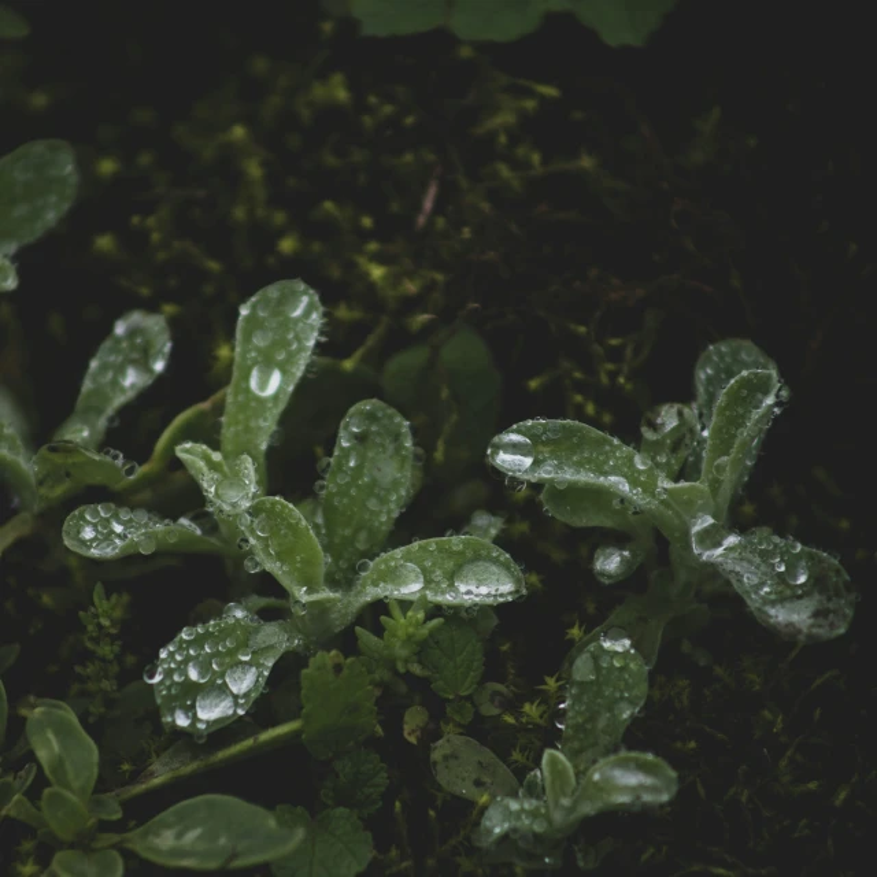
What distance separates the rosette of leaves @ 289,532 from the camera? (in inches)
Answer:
5.5 inches
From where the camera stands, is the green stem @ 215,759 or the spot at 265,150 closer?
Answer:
the green stem @ 215,759
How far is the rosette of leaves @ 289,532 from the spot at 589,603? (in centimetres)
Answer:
3.6 centimetres
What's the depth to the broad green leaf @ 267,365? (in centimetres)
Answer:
15.4 centimetres
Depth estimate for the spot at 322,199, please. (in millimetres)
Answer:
181 millimetres
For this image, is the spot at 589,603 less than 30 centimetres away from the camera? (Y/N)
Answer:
Y
